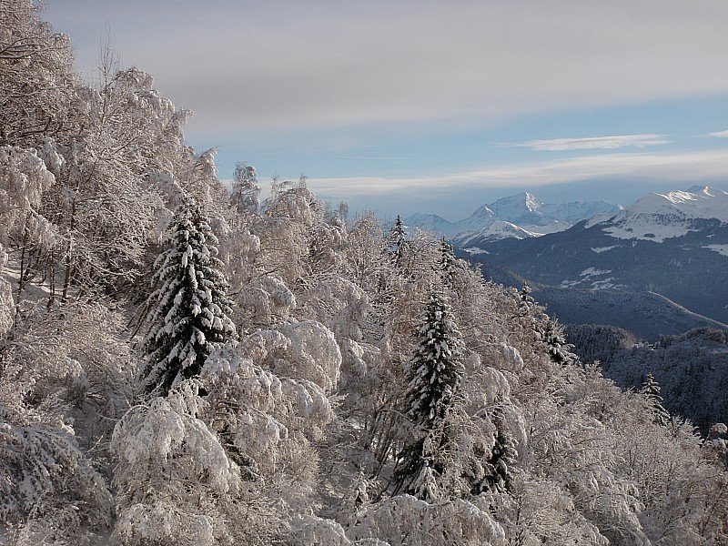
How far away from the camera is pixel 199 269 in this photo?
38.7ft

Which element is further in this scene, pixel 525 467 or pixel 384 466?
pixel 384 466

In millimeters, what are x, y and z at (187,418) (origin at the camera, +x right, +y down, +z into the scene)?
(-3105, 2546, 9172)

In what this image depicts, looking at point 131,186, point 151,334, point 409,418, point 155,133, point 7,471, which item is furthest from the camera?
point 155,133

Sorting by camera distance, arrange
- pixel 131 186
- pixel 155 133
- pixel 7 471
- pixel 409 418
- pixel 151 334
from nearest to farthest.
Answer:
pixel 7 471 → pixel 151 334 → pixel 131 186 → pixel 409 418 → pixel 155 133

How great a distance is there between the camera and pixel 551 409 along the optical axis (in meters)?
19.9

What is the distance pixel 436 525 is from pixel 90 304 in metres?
10.2

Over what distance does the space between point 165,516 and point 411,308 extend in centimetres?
1149

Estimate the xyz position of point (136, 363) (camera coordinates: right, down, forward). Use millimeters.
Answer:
(-5753, 2285, 13195)

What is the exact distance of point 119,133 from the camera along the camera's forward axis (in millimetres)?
15258

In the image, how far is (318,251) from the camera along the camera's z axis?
21.1 meters

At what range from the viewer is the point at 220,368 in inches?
392

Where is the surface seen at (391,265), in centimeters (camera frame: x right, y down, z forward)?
(151, -42, 2853)

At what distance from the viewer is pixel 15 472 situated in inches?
376

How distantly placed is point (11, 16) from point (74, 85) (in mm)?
2943

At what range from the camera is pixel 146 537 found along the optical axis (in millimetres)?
9023

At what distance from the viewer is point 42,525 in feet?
29.4

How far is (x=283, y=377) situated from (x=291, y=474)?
333cm

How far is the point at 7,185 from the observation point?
10477 millimetres

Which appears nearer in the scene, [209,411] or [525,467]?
[209,411]

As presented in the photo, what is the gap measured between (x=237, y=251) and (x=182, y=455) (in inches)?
239

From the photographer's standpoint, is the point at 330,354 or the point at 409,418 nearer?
the point at 330,354

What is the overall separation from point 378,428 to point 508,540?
700cm
